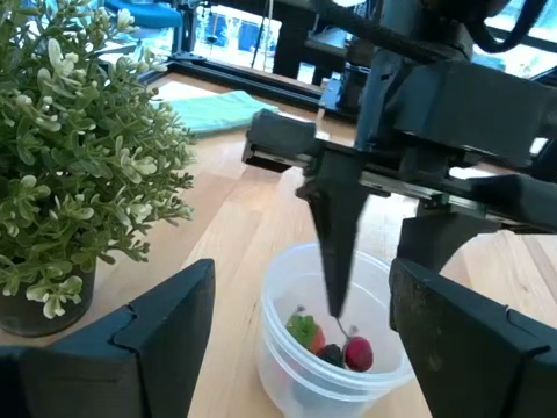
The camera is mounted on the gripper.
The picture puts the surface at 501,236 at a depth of 19.8 inches.
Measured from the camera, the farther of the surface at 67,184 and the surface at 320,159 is the surface at 320,159.
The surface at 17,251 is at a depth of 6.2 inches.
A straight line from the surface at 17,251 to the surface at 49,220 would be 0.8 inches long.
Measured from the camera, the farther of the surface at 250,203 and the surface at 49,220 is the surface at 250,203.
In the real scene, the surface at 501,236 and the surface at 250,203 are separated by 13.2 inches, point to point.
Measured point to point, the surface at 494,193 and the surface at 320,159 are 4.1 inches apart.
